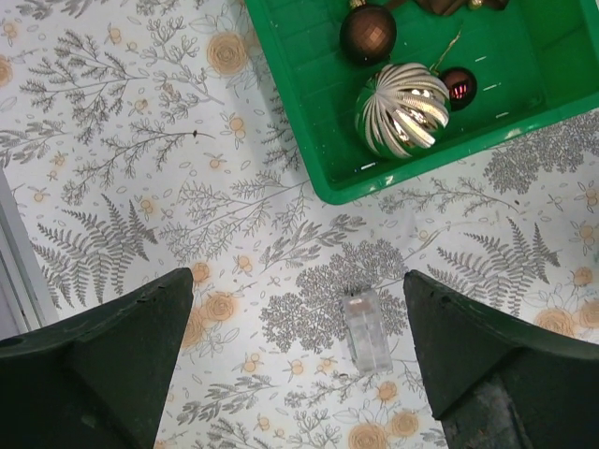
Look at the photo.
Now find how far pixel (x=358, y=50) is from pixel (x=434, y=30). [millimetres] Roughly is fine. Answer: 86 millimeters
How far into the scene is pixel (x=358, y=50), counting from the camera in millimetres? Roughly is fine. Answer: 300 millimeters
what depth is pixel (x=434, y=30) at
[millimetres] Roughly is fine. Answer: 329 millimeters
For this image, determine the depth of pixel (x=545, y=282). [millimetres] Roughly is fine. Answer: 352 millimeters
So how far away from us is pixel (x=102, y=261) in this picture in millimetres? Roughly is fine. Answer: 358 millimeters
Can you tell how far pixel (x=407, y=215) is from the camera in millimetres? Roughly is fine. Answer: 348 millimeters
